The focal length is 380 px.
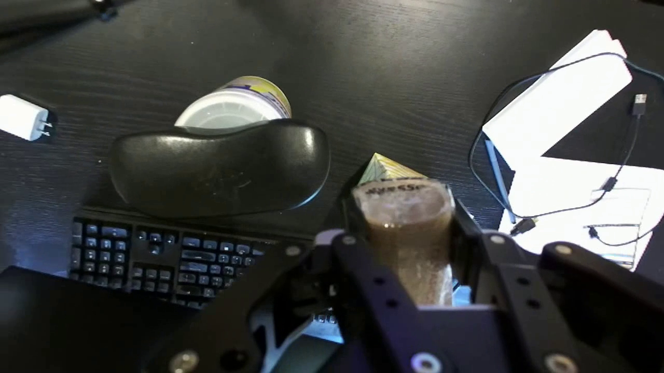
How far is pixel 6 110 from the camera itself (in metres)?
0.467

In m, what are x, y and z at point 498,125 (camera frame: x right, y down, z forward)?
(0.244, -0.093, 0.566)

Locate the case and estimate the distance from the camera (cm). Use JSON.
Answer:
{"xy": [222, 170], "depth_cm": 28.6}

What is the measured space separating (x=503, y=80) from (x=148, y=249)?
564 mm

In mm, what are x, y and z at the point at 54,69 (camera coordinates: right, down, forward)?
(-354, -149, 481)

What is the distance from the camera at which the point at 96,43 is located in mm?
477

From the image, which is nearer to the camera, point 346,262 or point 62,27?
point 346,262

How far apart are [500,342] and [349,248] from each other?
0.051 metres

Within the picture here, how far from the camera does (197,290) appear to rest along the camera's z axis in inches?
22.21

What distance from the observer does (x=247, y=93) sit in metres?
0.334

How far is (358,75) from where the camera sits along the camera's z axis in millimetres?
526

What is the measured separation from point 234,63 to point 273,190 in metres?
0.277

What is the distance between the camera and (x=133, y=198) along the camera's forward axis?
0.939ft

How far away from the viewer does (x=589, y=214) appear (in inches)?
25.28

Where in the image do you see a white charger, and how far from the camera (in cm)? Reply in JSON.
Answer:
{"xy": [24, 117], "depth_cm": 47.2}

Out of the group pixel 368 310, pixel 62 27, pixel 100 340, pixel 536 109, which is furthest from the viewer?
pixel 536 109

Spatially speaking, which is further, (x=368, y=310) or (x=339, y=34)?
(x=339, y=34)

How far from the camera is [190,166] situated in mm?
282

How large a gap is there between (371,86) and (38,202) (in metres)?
0.495
